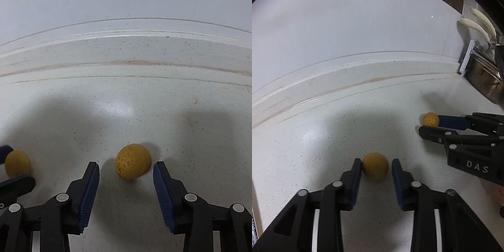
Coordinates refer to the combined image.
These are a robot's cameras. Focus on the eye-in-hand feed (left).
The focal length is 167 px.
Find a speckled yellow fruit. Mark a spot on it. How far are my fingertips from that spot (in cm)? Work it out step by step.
Where the fingertips would meet: at (127, 167), depth ≈ 12.9 cm
Speckled yellow fruit: at (133, 161), depth ≈ 11.4 cm
Forward = object depth - fingertip depth = 11.4 - 12.9 = -1.5 cm
Right of the fingertips ≈ 0.4 cm
Down from the fingertips ≈ -0.9 cm
Straight-line distance = √(forward² + right² + down²) = √((-1.5)² + 0.4² + (-0.9)²) = 1.8 cm
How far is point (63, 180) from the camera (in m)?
0.13
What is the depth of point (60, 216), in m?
0.06
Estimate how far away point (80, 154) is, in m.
0.15
